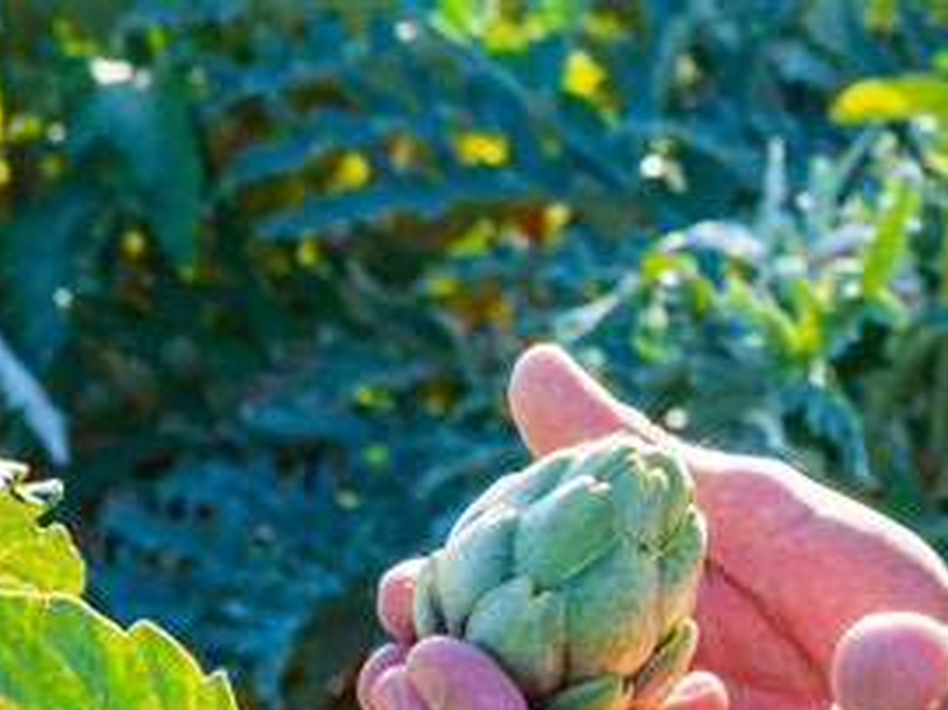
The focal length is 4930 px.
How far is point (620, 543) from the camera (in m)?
1.12
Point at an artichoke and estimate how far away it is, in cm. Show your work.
Pixel: (578, 582)
Opposite edges: (533, 704), (631, 438)
Size in pixels = √((631 - 533)² + (704 - 438)²) = 283 px
True size ≈ 6.5 cm
Distance = focal length · true size / size in pixels = 4930 · 6.5 / 283 = 113.2 cm
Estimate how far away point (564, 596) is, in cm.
111.8
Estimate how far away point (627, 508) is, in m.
1.11
